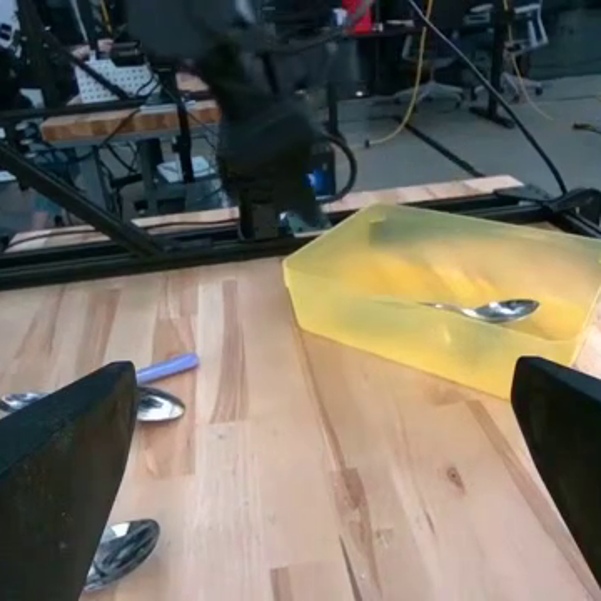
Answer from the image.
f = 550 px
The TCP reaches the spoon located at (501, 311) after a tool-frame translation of 0.182 m to the right, 0.128 m down and 0.364 m forward.
